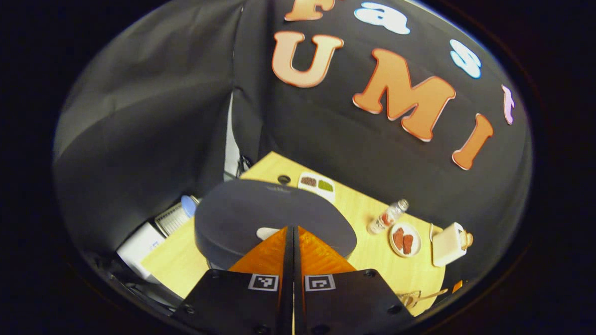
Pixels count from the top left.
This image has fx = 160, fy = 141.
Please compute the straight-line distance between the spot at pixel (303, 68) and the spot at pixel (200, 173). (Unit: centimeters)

99.2 centimeters

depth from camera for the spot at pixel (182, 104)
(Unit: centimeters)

51.8 centimeters

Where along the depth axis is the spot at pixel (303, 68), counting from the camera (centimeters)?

57.1 centimeters

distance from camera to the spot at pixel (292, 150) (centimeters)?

87.6 centimeters

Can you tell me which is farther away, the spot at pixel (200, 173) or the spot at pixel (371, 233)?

the spot at pixel (200, 173)

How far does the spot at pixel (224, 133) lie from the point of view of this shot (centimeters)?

98.3 centimeters

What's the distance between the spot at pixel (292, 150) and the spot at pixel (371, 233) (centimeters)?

61.5 centimeters

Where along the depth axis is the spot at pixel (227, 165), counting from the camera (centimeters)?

126.6 centimeters

